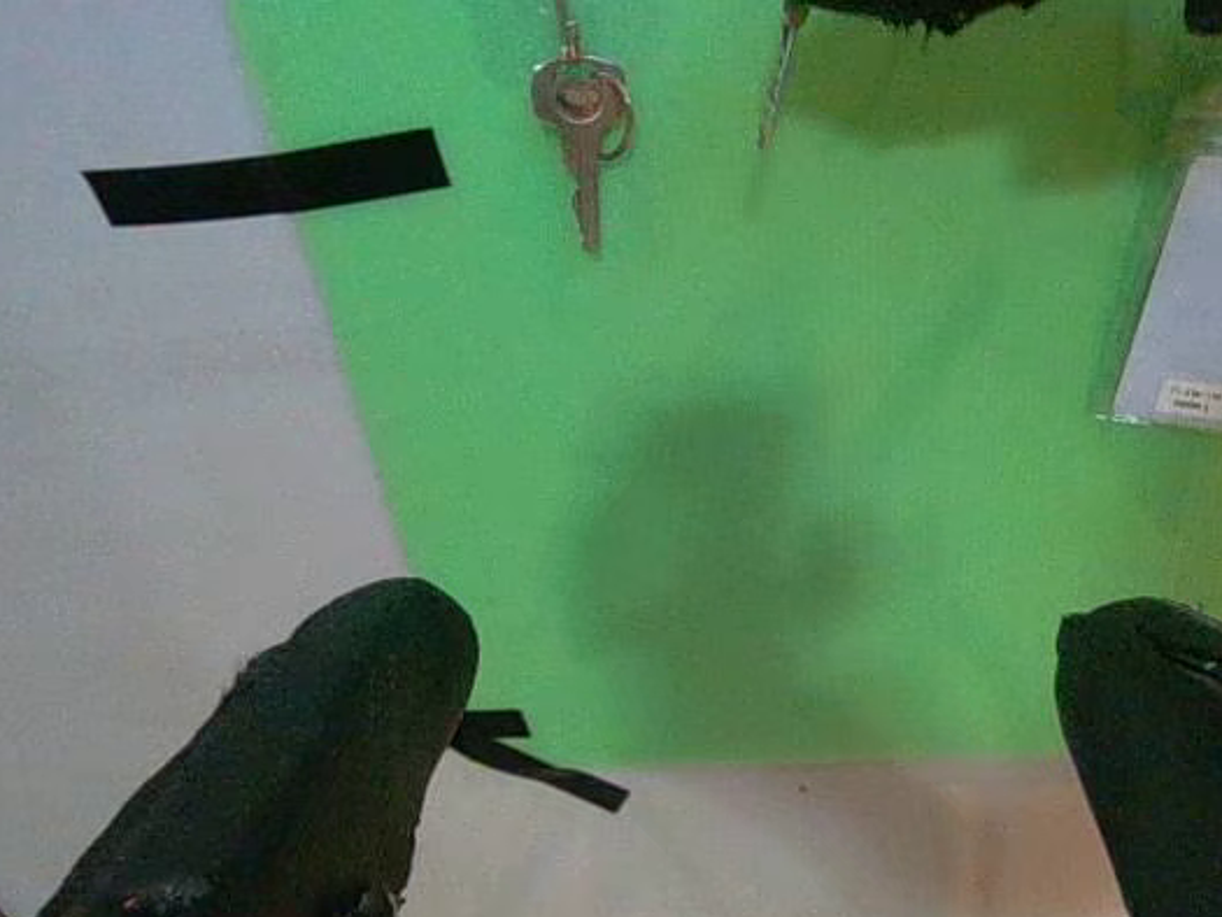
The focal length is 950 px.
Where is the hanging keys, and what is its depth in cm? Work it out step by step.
Location: (583, 117)
Endpoints: (554, 134), (631, 107)
Span in pixels = √((631 - 554)² + (134 - 107)²) = 82 px
Physical span ≈ 2.2 cm
Depth = focal length · physical span / span in pixels = 950 · 2.2 / 82 = 25.5 cm
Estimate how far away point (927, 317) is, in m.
0.28
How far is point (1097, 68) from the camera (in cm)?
24.3
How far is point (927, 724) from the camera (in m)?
0.38
